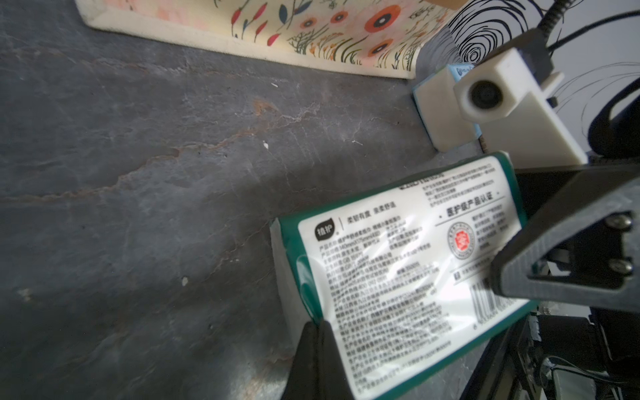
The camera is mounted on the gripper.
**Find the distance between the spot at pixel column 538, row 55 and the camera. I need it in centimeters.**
13.0 centimeters.

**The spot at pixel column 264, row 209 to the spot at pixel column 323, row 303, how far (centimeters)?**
7.3 centimeters.

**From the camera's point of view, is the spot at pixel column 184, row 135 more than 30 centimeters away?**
No.

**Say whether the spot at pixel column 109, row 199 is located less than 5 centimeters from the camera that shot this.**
No.

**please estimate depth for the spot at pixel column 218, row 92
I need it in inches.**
5.8 inches.

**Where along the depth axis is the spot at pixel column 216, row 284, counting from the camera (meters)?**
0.117 meters.

